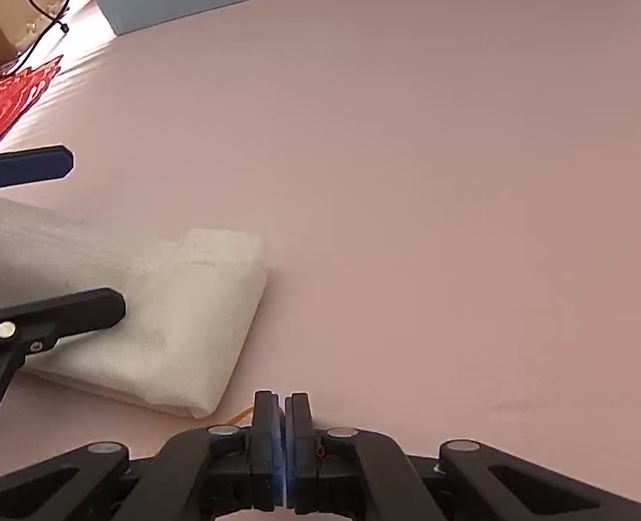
Can you tell me which is farther away, the bag at column 130, row 312 or the spot at column 49, row 92?
The spot at column 49, row 92 is more distant.
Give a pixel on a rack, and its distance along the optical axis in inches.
There isn't a rack in this view.
